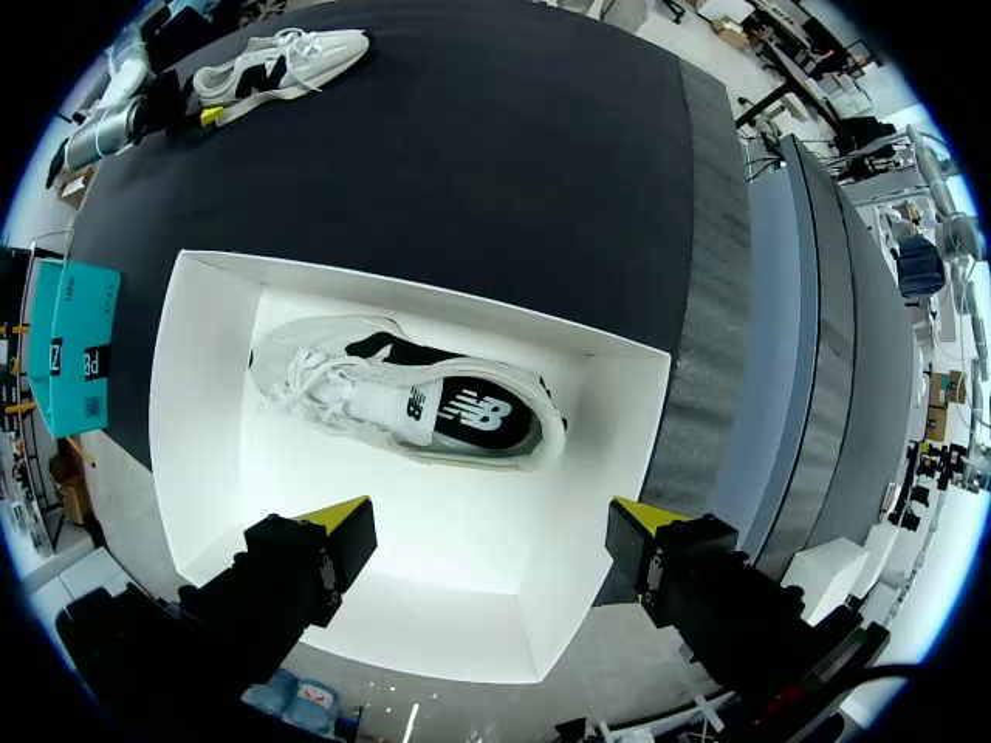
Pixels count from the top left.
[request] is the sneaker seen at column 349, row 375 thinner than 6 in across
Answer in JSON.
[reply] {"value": true}
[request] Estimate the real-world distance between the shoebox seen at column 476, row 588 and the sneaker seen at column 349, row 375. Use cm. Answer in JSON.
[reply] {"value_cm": 28.7}
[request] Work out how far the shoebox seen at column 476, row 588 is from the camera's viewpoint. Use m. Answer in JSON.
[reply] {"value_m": 0.332}
